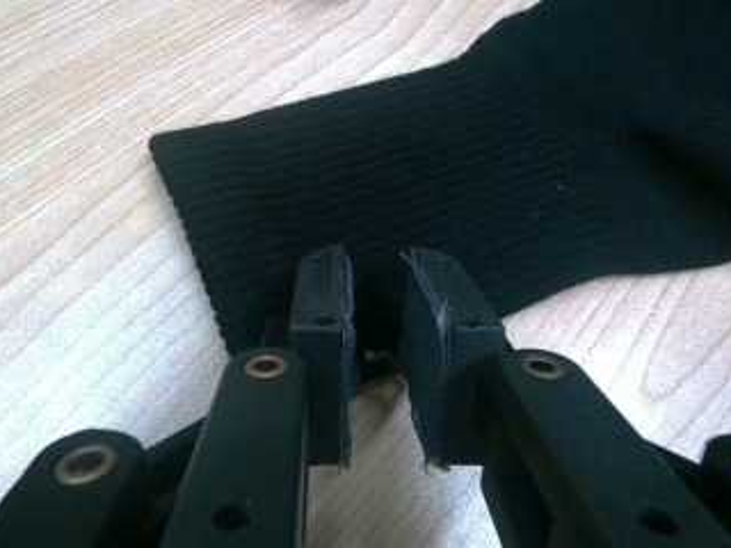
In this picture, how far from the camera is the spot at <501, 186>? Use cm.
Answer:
Somewhere near 11.8 cm.
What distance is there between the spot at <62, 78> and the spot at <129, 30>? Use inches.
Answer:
It's about 1.0 in.
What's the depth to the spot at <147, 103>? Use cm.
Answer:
Estimated at 13.2 cm.
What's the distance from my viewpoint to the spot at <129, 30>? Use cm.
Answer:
14.2 cm.
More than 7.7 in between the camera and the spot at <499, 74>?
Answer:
No.
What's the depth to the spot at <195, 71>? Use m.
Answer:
Around 0.138 m.
